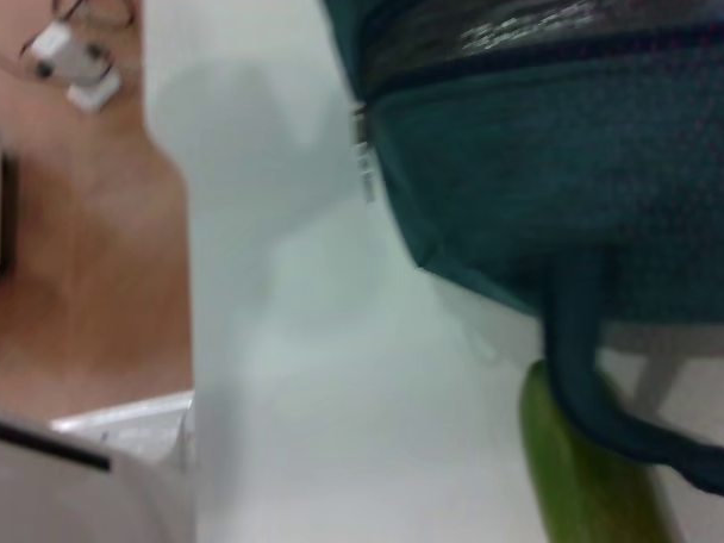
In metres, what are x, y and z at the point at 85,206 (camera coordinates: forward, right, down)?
(1.426, -0.539, -0.126)

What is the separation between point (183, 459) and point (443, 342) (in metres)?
0.495

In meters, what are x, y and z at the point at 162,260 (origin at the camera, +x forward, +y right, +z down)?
(1.327, -0.364, -0.021)

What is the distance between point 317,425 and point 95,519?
38.3 centimetres

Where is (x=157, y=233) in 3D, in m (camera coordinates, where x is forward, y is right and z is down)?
(1.354, -0.380, -0.070)

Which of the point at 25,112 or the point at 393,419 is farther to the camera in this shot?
the point at 25,112

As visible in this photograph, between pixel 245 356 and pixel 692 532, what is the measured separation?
0.210 metres

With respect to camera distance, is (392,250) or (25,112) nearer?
(392,250)

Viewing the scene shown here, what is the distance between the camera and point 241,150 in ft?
1.354

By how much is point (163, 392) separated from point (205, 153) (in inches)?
34.50

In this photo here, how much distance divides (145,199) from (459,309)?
1.160 metres

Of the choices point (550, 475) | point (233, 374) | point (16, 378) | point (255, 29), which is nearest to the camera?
point (550, 475)

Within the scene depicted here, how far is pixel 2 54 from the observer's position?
5.506 ft

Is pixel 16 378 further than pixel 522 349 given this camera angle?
Yes

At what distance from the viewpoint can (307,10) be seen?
448 mm

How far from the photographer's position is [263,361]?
0.354m

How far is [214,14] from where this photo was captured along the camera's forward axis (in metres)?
0.466

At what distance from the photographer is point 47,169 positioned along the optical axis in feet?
4.900

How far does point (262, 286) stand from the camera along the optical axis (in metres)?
0.372

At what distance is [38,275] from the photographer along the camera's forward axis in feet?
4.542

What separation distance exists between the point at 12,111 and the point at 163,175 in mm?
446

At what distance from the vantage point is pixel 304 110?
41.5 cm

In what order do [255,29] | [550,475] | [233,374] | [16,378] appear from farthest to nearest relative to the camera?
1. [16,378]
2. [255,29]
3. [233,374]
4. [550,475]
